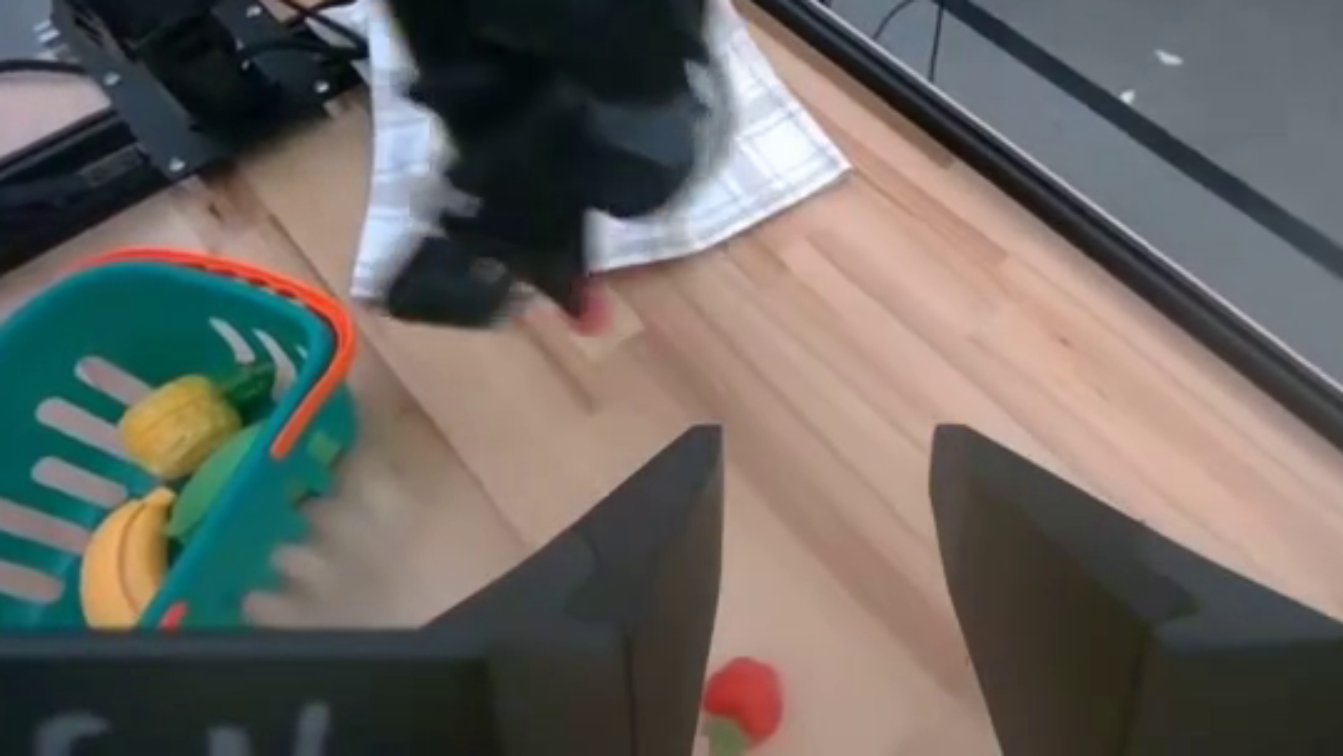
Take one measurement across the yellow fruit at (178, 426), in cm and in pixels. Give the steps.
Actual size ≈ 4.6 cm
Edge pixels: (150, 394), (206, 457)
Apparent size = √((206 − 150)² + (457 − 394)²) = 84 px
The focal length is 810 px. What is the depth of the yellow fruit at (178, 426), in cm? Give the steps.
Depth = focal length × actual size ÷ apparent size = 810 × 4.6 ÷ 84 = 44.4 cm
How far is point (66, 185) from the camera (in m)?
0.525
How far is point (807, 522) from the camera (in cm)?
45.3
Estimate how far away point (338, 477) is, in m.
0.459
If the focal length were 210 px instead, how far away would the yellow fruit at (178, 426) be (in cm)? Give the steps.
Depth = focal length × actual size ÷ apparent size = 210 × 4.6 ÷ 84 = 11.5 cm
